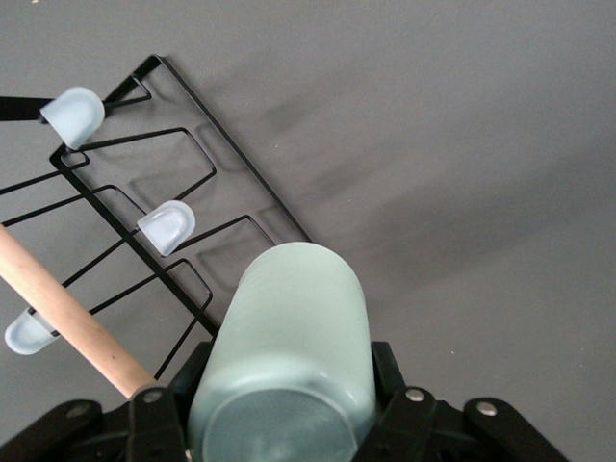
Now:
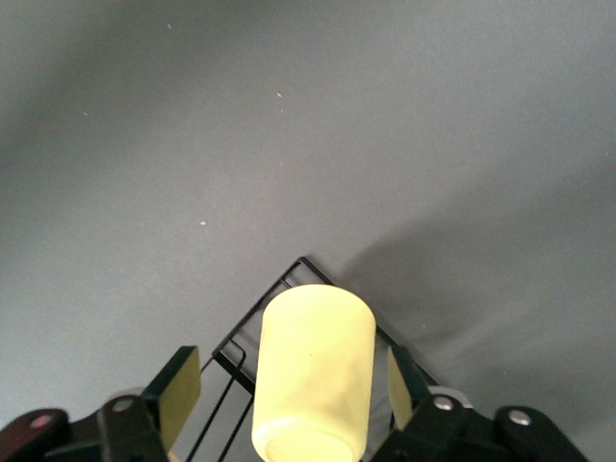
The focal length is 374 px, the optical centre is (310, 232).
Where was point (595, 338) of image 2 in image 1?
[431, 169]
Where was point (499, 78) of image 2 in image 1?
out of view
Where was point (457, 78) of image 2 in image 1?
out of view
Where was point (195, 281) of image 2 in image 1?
[31, 74]
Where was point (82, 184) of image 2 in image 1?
out of view
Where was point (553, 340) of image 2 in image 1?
[396, 168]
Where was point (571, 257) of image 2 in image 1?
[420, 84]
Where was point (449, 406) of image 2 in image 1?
on the gripper
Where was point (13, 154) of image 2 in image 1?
out of view
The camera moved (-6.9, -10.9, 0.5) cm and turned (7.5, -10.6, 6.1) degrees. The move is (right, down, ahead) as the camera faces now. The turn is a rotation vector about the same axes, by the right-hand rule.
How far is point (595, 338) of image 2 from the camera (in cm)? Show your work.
Match in image 1: (431, 169)
Lens distortion: small
With the camera's turn undone = (431, 169) rotated by (-7.5, 10.6, -6.1) degrees = (505, 198)
Disparity in y = 198 − 338 = -140 px
Pixels from centre = 198 − 232 = -34 px
Depth = (focal length × move down − pixels from centre × move ahead) ÷ disparity = (374 × (-10.9) − (-34) × 0.5) ÷ (-140) = (-4076.6 − (-17)) ÷ (-140) = -4059.6 ÷ (-140) = 29.0 cm
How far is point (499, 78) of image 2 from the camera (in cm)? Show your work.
Match in image 1: out of view, so can't triangulate
Depth by eye ≈ 26.6 cm
